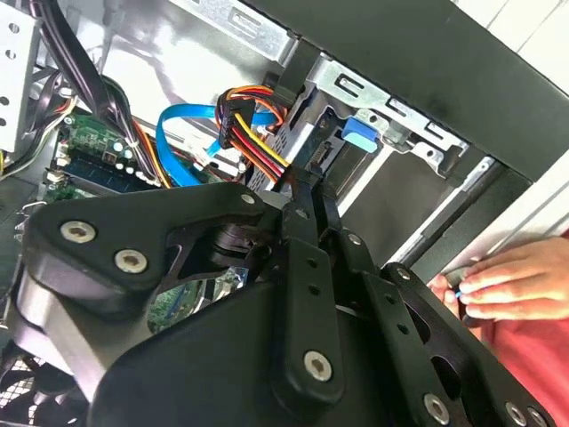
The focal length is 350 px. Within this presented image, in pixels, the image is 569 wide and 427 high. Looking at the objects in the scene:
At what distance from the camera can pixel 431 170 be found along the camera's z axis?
0.21 m

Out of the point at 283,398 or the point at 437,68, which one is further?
the point at 437,68

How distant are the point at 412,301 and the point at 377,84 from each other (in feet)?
0.28

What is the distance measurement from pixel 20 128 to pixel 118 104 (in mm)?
88

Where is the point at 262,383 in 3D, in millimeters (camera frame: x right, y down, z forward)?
(-4, 32, 65)

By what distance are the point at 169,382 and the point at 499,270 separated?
1.399 feet

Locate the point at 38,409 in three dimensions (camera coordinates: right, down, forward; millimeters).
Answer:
(-222, 180, 316)

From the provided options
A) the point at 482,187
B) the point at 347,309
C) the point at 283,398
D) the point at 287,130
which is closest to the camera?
the point at 283,398

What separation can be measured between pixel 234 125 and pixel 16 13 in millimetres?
88

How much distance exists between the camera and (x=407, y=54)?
0.435 feet

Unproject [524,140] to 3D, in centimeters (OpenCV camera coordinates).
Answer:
(10.8, -3.1, 15.5)

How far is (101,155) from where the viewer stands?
0.31m

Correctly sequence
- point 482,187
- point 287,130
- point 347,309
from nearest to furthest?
point 347,309 → point 482,187 → point 287,130

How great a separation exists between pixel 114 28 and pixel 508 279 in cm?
44.0

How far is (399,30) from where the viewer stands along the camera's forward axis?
12.8cm

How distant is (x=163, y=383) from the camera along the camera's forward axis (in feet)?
0.19

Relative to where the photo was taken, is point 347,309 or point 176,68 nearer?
point 347,309

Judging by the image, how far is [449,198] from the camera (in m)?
0.18

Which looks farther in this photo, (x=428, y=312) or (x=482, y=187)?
(x=482, y=187)

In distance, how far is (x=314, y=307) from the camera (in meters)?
0.08

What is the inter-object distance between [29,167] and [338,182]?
0.30 metres

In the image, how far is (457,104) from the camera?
0.472ft

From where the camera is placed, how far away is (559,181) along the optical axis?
1.250 ft
